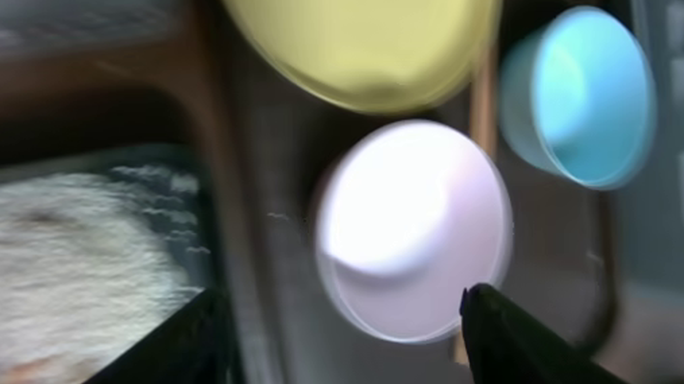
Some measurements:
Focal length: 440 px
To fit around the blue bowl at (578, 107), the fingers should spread 117 millimeters.
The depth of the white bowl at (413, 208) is 287 millimeters.
